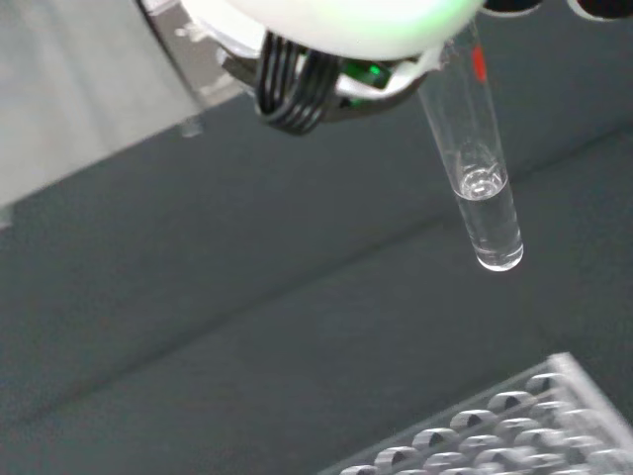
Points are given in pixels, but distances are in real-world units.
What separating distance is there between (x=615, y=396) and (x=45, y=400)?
0.459m

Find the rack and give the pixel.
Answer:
(495, 434)

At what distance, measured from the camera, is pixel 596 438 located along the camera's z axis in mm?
333

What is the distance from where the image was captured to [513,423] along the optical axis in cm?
35.9

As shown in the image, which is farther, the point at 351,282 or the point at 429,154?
the point at 429,154

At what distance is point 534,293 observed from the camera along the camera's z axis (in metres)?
0.464

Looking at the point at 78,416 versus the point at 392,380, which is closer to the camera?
the point at 392,380

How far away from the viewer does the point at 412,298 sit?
0.492m

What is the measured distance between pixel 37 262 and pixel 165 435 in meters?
0.296

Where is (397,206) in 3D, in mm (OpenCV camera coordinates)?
(73, -30, 565)

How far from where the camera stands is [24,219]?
2.387 ft

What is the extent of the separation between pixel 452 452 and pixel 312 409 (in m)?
0.130

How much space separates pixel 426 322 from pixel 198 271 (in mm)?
232

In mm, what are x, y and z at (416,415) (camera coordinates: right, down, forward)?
(69, 125, 428)

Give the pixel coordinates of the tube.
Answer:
[478, 172]

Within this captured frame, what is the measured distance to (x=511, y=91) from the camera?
0.625m

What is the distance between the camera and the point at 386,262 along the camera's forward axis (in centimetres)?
52.5

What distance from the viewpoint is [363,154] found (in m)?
0.627

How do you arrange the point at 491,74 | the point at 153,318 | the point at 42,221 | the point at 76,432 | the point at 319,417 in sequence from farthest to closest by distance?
the point at 42,221
the point at 491,74
the point at 153,318
the point at 76,432
the point at 319,417
